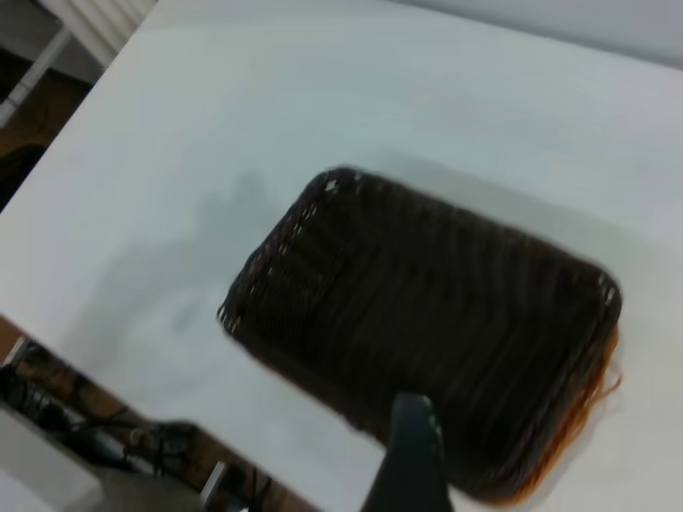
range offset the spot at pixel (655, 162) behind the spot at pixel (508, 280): 8.7 centimetres
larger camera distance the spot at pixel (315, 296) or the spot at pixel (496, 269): the spot at pixel (315, 296)
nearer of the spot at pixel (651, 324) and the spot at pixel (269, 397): the spot at pixel (651, 324)
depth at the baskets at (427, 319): 64.0 centimetres
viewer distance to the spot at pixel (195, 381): 72.6 centimetres
